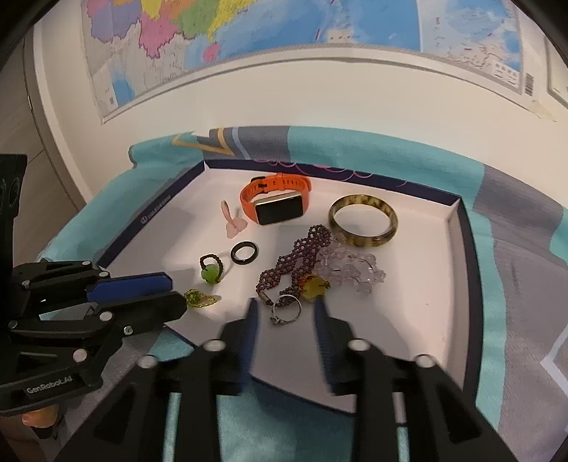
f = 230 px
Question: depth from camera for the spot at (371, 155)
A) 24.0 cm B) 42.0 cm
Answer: A

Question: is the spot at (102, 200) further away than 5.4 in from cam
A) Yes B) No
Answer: A

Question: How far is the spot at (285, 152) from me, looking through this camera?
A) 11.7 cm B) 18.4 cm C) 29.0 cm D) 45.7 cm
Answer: C

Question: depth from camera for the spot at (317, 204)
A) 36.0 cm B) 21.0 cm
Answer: B

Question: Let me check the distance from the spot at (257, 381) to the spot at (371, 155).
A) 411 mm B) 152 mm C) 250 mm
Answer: C

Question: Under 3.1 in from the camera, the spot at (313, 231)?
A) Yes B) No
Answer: B

